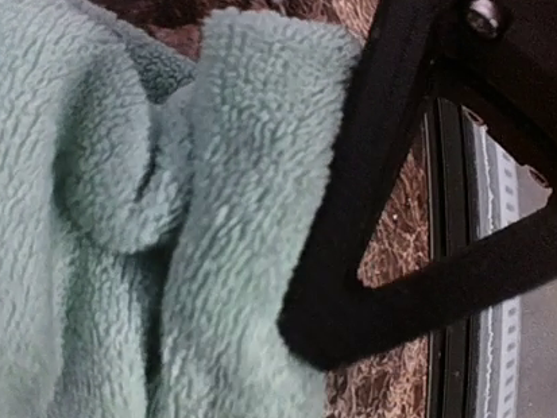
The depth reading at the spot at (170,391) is 7.0 centimetres.
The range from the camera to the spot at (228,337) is 7.0 centimetres.
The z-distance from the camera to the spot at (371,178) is 7.0 centimetres.
